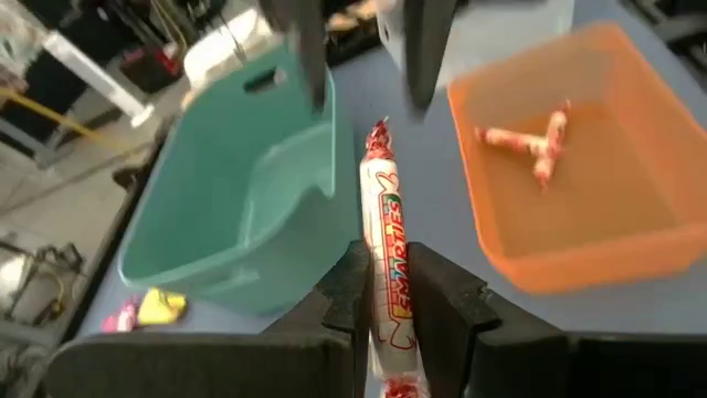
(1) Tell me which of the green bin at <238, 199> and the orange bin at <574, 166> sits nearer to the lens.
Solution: the orange bin
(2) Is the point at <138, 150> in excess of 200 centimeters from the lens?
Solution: yep
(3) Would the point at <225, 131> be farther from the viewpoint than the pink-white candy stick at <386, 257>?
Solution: yep
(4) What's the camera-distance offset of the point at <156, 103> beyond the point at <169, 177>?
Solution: 356.6 centimeters
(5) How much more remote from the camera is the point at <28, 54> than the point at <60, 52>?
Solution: 65.8 centimeters
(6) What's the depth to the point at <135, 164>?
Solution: 66.9 centimeters
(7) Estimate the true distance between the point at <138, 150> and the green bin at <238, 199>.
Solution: 358.5 centimeters
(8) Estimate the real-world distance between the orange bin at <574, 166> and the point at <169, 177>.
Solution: 37.8 centimeters
